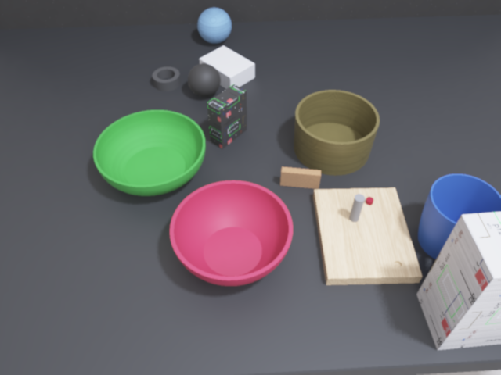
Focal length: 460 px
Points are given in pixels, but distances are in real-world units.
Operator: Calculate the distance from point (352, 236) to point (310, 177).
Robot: About 10.7 cm
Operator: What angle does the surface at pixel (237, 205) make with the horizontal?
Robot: About 55°
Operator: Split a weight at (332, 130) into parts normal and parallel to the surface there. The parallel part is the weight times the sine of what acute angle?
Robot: About 0°
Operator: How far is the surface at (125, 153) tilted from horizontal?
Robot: About 35°
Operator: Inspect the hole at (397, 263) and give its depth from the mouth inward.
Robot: About 0.4 cm
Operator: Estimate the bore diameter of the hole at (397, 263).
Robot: About 0.9 cm
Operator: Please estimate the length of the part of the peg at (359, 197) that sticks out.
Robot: About 4.4 cm
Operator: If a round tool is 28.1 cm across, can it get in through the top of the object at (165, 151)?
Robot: Nope
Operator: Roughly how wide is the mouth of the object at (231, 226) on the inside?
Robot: About 13.9 cm
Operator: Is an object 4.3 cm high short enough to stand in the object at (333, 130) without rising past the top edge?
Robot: Yep
